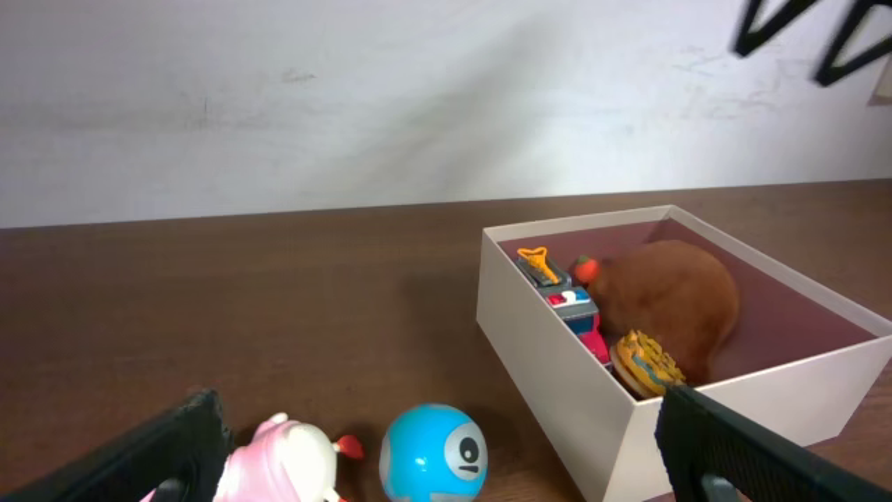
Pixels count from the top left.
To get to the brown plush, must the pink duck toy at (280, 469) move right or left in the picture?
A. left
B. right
B
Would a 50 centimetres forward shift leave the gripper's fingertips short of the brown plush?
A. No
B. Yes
A
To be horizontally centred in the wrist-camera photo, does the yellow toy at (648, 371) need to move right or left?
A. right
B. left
B
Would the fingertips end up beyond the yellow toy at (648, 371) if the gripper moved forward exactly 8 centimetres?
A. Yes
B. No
B
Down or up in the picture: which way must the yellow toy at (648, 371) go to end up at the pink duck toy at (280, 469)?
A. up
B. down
B
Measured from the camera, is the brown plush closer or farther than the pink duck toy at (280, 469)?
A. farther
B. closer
A
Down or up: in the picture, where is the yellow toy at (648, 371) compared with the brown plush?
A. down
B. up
A
